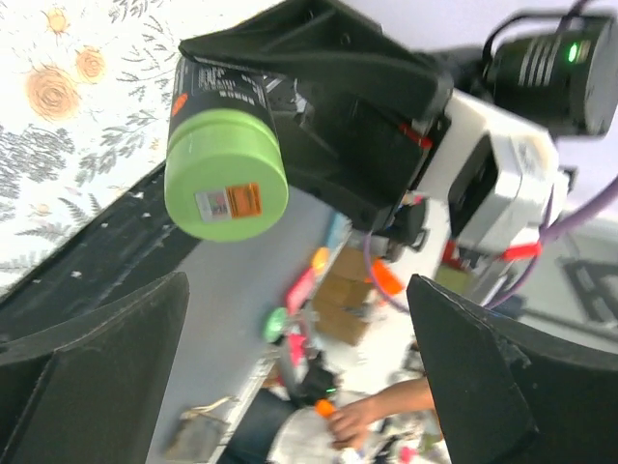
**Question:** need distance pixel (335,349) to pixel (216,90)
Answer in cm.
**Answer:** 237.1 centimeters.

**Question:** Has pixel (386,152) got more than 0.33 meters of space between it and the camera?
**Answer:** Nope.

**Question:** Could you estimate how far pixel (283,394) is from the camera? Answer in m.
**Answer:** 1.013 meters.

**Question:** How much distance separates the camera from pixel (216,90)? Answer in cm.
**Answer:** 16.4 centimeters.

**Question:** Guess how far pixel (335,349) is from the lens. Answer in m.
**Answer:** 2.389 meters.

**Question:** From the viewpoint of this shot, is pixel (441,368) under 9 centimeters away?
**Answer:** Nope.

